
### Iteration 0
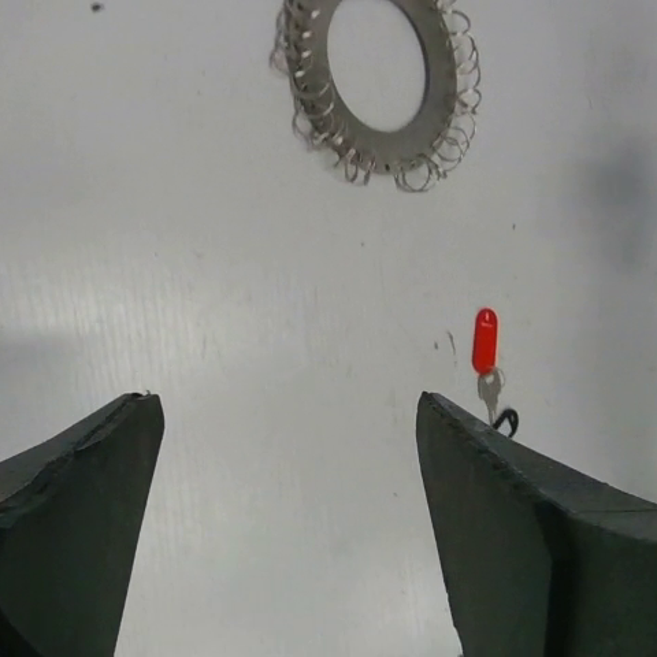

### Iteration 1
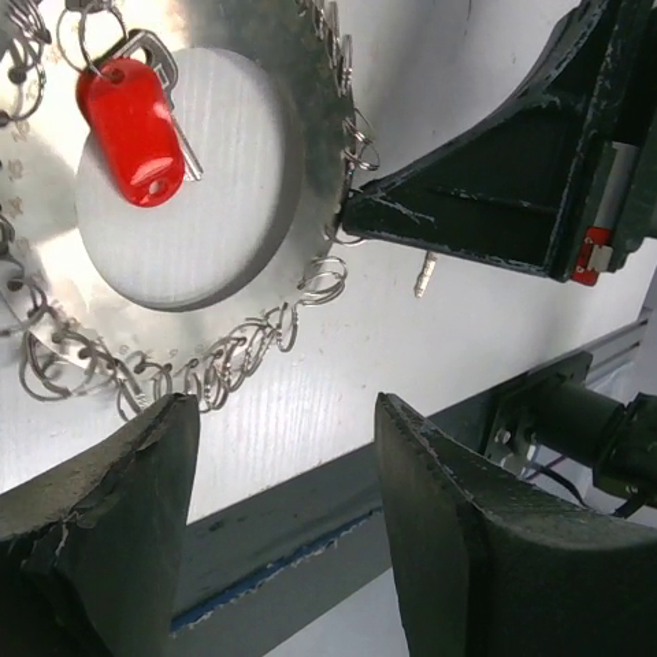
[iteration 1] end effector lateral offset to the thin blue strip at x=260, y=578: 14 millimetres left
